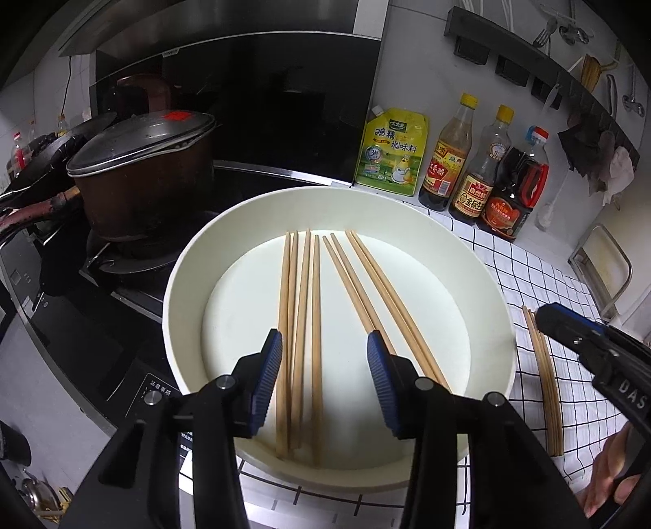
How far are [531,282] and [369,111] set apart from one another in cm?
43.6

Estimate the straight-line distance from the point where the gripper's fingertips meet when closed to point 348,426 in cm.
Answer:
8.4

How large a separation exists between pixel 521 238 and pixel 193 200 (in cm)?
67.3

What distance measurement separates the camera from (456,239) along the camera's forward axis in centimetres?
24.7

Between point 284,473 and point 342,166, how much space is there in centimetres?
46.5

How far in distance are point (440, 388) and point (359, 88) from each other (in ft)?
1.43

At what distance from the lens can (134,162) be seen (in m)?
0.15

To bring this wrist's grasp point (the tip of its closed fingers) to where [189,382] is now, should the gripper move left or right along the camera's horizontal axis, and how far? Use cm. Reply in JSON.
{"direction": "left", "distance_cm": 7.8}

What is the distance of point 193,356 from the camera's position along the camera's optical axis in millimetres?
161

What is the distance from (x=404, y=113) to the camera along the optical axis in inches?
15.90

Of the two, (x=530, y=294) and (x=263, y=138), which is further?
(x=263, y=138)

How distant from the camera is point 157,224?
0.21m

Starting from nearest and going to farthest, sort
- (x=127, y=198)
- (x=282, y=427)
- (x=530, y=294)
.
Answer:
(x=282, y=427) → (x=127, y=198) → (x=530, y=294)

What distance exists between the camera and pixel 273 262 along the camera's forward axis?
0.26 meters

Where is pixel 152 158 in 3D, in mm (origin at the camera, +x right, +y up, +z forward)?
(-150, 100, 162)

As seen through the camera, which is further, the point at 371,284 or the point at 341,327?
the point at 371,284

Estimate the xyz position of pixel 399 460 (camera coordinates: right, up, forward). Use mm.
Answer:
(55, -138, 140)

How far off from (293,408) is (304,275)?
13.2cm

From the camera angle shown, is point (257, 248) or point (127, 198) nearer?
point (127, 198)

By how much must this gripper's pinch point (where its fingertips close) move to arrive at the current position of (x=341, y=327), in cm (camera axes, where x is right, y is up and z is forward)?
(1.5, -1.3, 8.8)

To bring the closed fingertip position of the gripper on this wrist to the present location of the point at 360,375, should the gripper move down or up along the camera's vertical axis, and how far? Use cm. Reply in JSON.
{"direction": "down", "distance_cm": 4.8}

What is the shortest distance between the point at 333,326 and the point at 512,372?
0.16 meters

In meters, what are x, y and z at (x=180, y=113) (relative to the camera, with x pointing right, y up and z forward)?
(-0.160, 0.177, 0.199)

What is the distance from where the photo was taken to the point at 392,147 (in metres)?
0.44

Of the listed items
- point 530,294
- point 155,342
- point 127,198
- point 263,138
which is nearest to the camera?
point 127,198

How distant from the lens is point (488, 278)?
0.21 meters

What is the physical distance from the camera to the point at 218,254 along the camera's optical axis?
0.741ft
